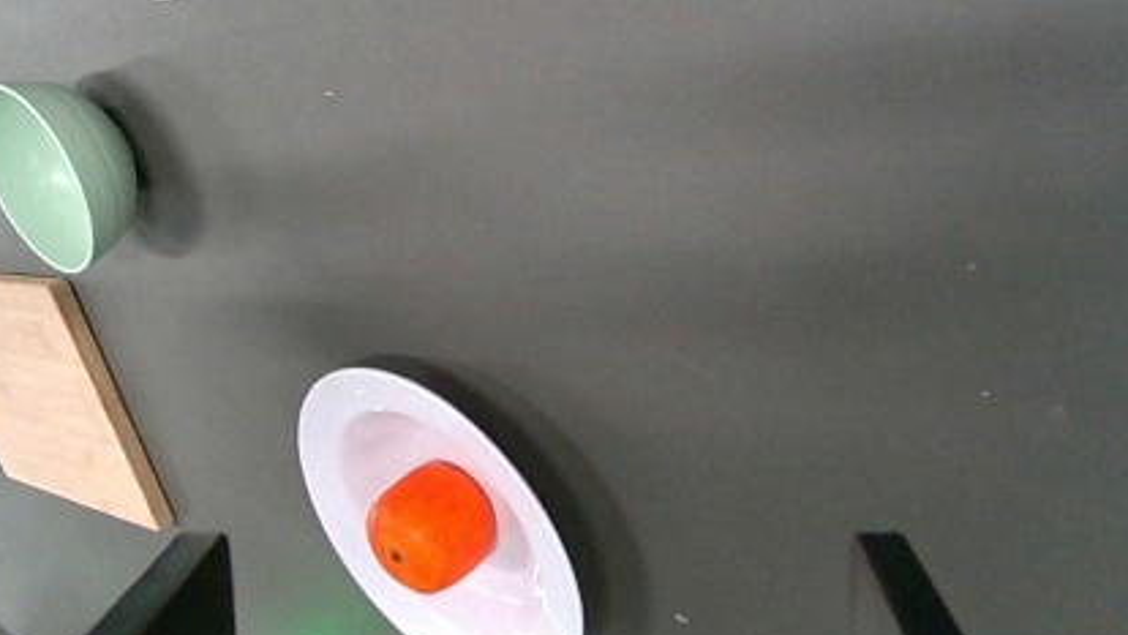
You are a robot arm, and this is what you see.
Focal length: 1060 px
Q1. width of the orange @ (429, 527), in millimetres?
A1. 69 mm.

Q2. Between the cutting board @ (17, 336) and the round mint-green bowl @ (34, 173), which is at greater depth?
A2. The cutting board.

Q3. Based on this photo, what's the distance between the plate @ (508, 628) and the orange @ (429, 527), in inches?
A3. 4 in.

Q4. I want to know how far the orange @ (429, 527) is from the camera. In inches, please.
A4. 23 in.

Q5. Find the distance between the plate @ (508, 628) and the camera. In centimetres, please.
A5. 61 cm.

